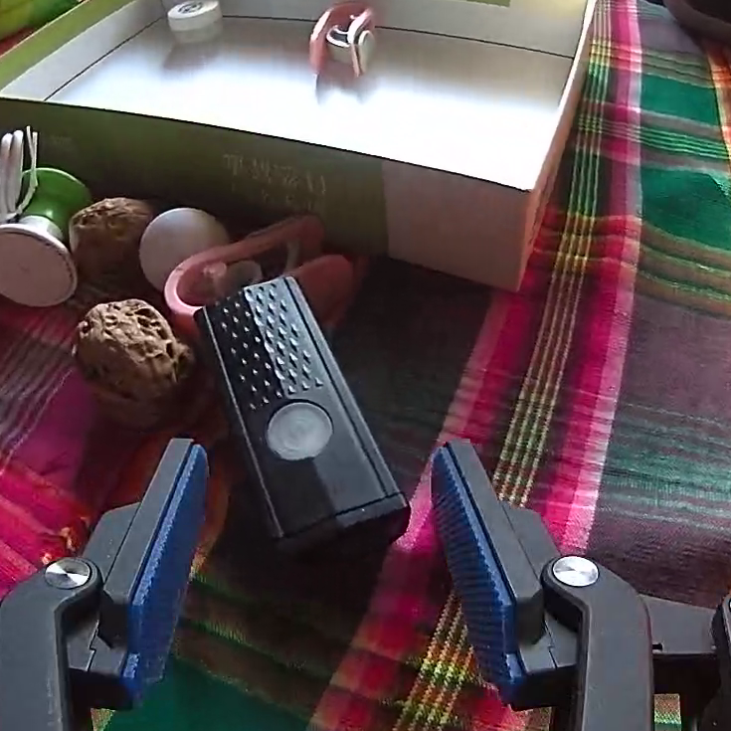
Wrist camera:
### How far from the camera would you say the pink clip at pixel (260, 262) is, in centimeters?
~16.2 centimeters.

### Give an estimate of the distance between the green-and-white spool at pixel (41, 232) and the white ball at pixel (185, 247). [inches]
~1.7 inches.

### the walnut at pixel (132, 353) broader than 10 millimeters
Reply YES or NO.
YES.

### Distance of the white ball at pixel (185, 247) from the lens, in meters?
~0.162 meters.

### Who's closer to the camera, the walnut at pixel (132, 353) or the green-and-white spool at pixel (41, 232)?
The walnut.

